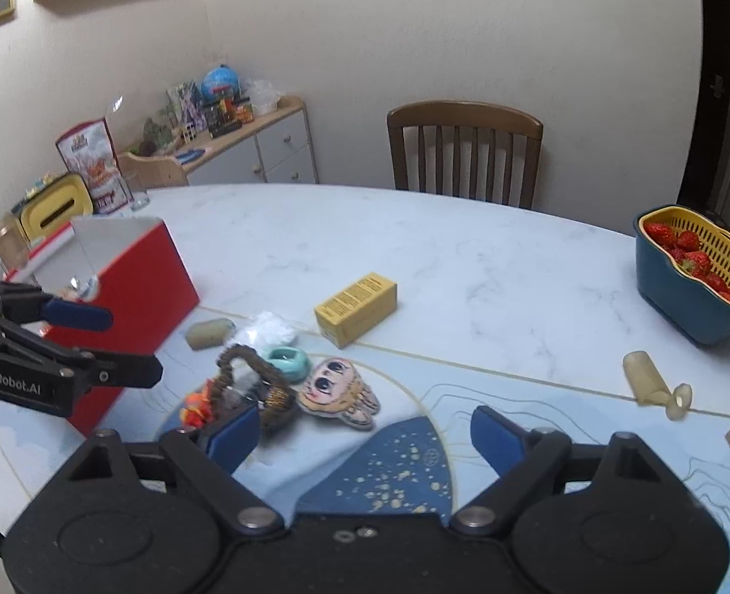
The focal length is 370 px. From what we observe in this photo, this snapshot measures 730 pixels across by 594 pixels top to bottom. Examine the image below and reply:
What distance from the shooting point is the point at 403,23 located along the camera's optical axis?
88.4 cm

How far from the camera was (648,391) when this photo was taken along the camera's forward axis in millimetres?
233

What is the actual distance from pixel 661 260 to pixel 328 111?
3.755 ft

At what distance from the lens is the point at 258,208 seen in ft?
1.86

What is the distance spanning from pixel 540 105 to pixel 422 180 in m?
0.45

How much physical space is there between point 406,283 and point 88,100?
1.03 metres

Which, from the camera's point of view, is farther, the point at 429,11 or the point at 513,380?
the point at 429,11

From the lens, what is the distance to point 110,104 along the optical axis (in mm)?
712

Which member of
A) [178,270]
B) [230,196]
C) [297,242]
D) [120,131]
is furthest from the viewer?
[120,131]

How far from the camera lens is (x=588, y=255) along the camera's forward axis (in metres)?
0.39

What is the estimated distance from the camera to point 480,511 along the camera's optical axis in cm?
5.5

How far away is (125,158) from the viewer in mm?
745

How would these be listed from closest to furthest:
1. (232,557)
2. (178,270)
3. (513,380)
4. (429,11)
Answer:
(232,557) < (513,380) < (178,270) < (429,11)

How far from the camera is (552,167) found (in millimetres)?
1010

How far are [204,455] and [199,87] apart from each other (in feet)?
4.51

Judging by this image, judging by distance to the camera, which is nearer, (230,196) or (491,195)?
(230,196)

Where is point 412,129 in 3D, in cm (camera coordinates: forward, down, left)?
(104.3, -50.9, -14.2)

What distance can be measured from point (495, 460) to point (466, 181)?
1.12 metres

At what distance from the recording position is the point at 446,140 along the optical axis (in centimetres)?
105.1

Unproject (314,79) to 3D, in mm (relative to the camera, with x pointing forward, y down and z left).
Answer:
(1091, -736, 170)

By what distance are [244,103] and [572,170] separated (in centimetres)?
103.4

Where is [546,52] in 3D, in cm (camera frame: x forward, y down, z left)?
(79.2, -70.3, -50.7)

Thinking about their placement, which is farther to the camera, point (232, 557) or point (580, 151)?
point (580, 151)
